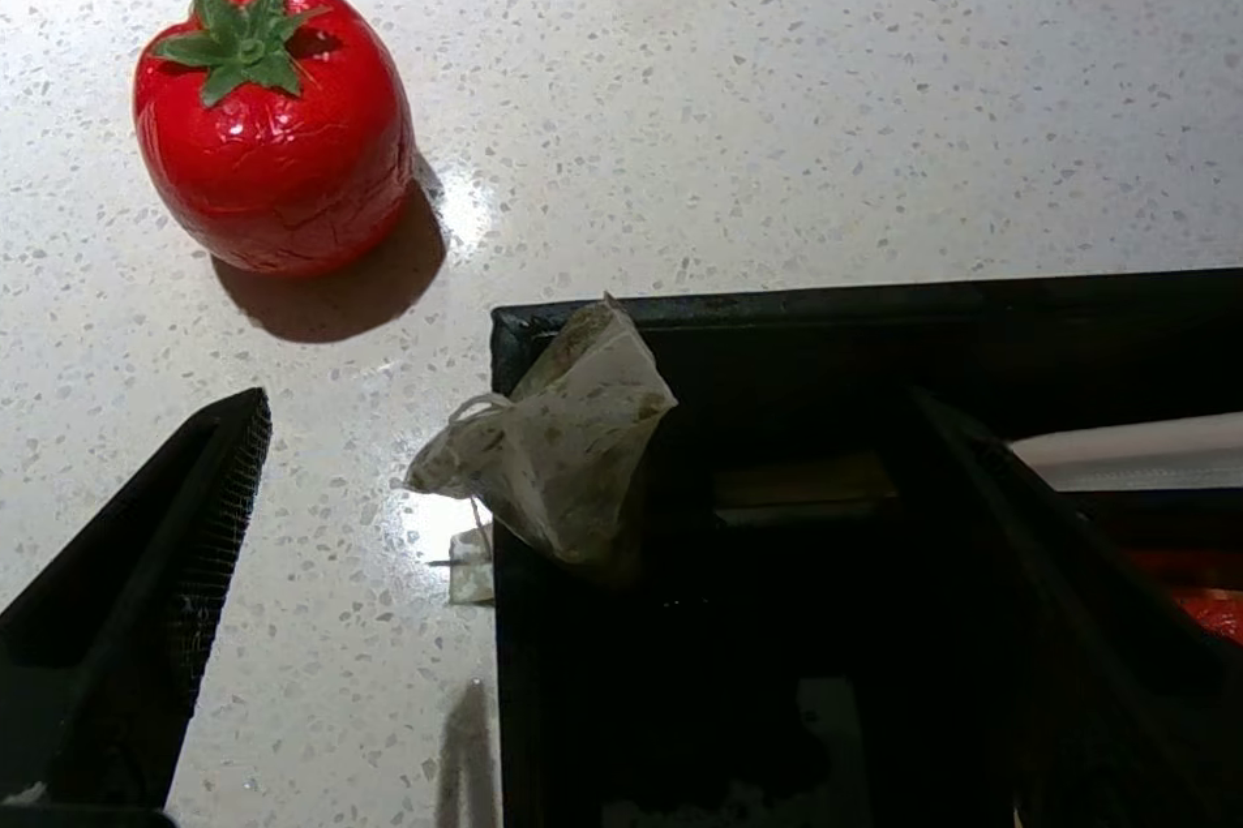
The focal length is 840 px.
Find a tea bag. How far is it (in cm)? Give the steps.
Pixel: (539, 451)
Edge pixels: (515, 533), (625, 313)
Apparent size = √((625 − 515)² + (533 − 313)²) = 246 px
Physical size ≈ 3.8 cm
Depth = focal length × physical size / apparent size = 840 × 3.8 / 246 = 13.0 cm
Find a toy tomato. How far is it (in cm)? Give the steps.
Pixel: (271, 103)
Edge pixels: (149, 169), (399, 82)
Apparent size = √((399 − 149)² + (169 − 82)²) = 265 px
Physical size ≈ 6.8 cm
Depth = focal length × physical size / apparent size = 840 × 6.8 / 265 = 21.6 cm
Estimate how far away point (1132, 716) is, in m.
0.07
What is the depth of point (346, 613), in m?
0.22
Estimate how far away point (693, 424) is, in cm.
16.2
